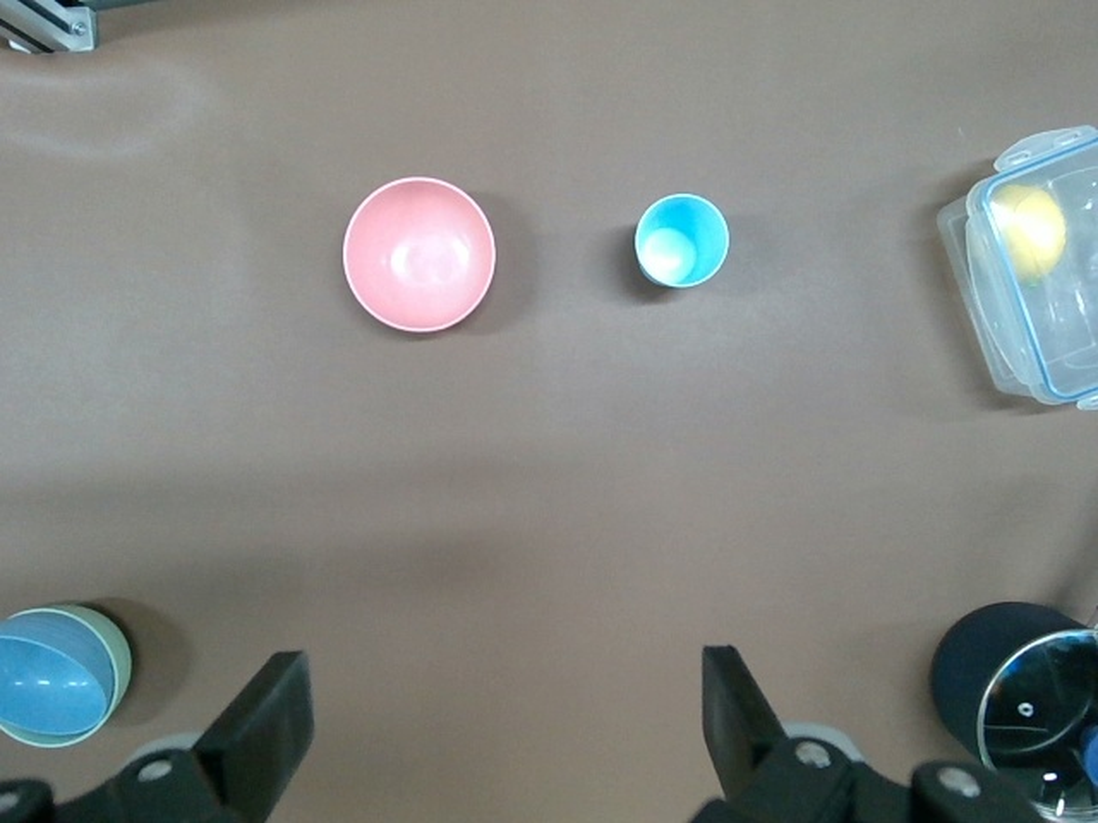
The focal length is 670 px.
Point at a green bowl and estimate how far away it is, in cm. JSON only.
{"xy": [114, 654], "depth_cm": 63.1}
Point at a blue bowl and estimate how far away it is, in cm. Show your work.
Location: (45, 683)
Endpoints: (57, 612), (57, 734)
Size in the image = 734 - 612 = 122 px
Actual size ≈ 11.1 cm
Distance = focal length · actual size / size in the image = 670 · 11.1 / 122 = 61.0 cm
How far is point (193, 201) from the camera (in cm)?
64.1
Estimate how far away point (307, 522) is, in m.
0.660
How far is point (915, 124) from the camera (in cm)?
61.2
